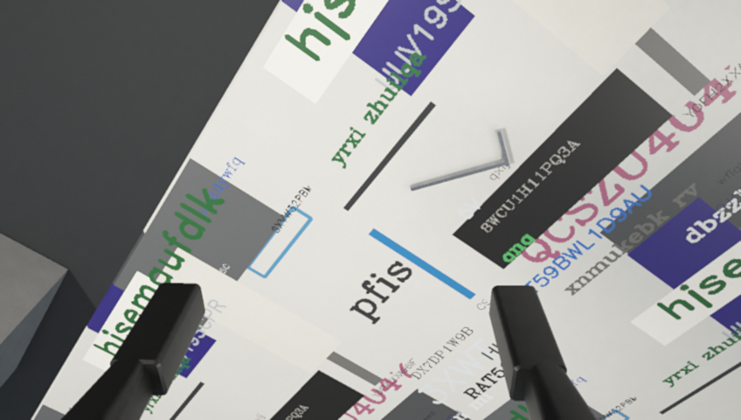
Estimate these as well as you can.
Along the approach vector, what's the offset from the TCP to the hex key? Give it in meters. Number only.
0.261

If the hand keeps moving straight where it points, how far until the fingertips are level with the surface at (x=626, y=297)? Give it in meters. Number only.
0.265

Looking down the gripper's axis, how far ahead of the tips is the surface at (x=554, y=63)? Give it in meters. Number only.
0.259

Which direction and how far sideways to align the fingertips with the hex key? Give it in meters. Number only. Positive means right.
0.069

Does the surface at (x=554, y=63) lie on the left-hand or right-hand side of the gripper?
right

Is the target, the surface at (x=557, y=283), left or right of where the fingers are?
right

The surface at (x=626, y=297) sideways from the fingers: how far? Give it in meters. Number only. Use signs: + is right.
0.204

